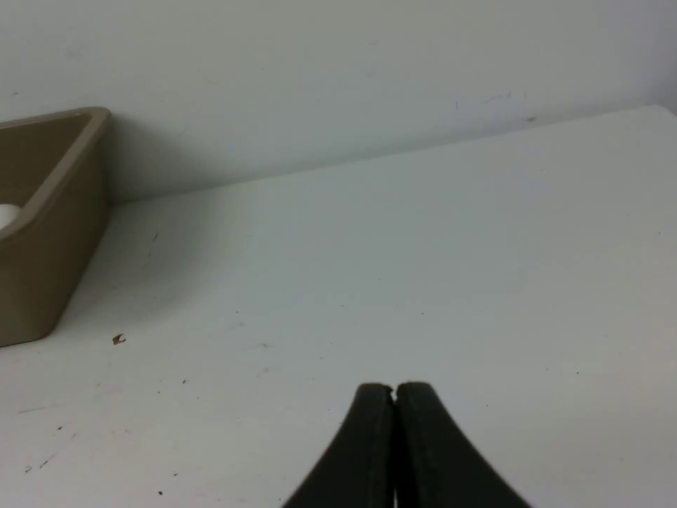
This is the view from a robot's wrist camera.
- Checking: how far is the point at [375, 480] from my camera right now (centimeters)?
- 8.2cm
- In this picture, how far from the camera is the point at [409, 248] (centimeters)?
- 45.8cm
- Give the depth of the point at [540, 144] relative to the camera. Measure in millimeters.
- 558mm
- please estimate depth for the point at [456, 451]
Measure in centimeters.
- 8.8cm
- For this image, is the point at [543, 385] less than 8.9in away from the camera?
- no
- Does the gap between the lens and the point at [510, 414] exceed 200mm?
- yes
